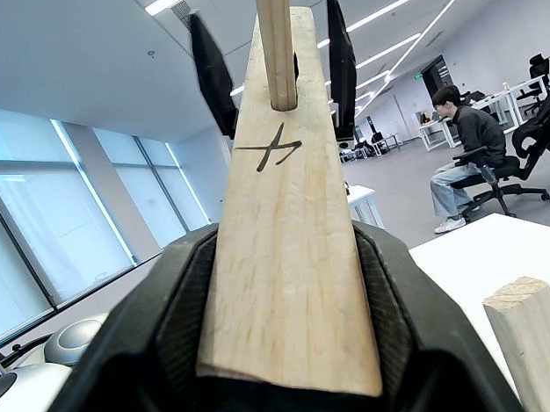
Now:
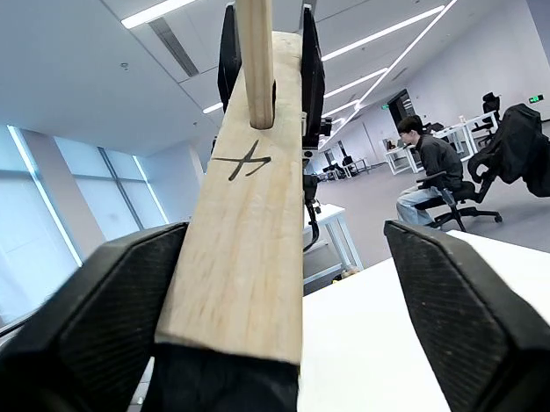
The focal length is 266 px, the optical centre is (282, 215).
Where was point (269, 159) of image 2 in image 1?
moved
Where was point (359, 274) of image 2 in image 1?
hidden
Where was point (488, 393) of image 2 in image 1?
on the gripper
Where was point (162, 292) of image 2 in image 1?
on the gripper
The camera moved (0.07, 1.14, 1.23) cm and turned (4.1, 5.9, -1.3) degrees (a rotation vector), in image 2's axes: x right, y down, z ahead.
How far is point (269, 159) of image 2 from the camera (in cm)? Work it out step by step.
Match in image 1: it moved, so can't triangulate
Estimated depth ≈ 11.8 cm
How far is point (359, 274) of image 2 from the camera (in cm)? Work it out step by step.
Match in image 1: hidden, so can't triangulate
Estimated depth ≈ 83.4 cm
